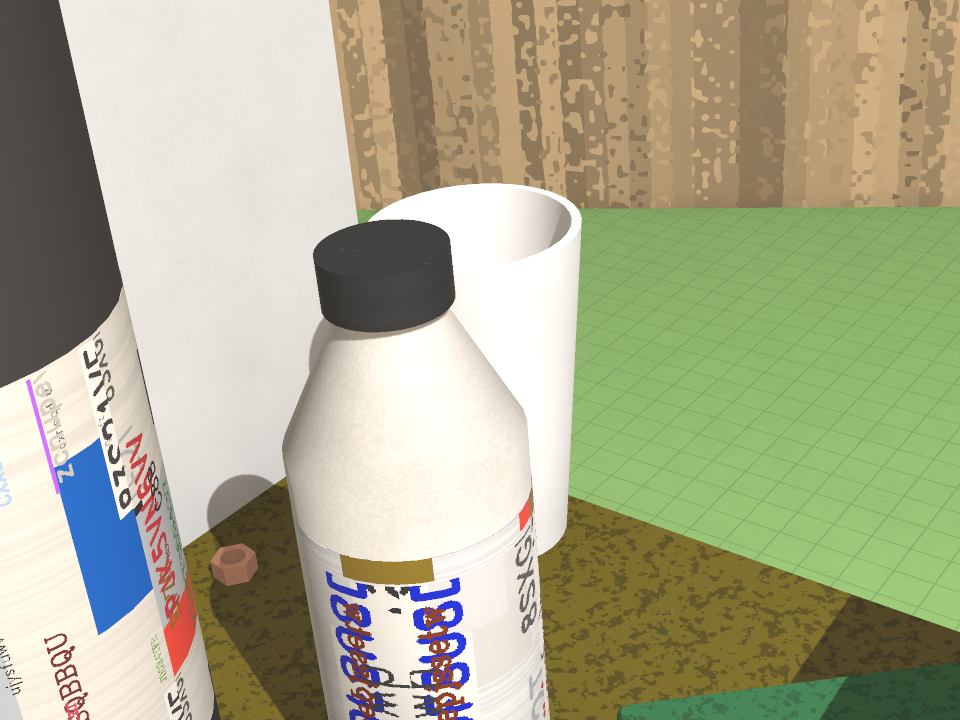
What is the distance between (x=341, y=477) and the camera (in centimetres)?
30.7

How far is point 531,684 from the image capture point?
34.8cm

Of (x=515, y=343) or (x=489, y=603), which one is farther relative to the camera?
(x=515, y=343)

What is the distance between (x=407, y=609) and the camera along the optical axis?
1.045 ft

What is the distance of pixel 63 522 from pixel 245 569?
178mm

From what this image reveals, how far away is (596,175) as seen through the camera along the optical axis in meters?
2.844

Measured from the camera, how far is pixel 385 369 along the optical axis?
303 millimetres

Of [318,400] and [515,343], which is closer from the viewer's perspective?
[318,400]

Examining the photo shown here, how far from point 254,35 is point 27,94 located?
203 millimetres

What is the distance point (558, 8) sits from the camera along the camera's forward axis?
8.827ft

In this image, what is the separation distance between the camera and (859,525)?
1.880 m

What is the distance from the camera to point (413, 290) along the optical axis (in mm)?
297

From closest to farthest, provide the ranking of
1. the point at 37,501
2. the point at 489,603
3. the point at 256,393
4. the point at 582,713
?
the point at 37,501 < the point at 489,603 < the point at 582,713 < the point at 256,393

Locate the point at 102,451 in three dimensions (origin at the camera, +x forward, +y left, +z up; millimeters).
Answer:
(291, 78, -19)

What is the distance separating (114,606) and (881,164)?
8.563ft

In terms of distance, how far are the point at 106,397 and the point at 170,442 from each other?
0.587 feet

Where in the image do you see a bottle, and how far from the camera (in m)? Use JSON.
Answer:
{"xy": [413, 495], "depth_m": 0.304}

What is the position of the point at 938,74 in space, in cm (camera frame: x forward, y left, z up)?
(262.7, -85.4, 53.2)
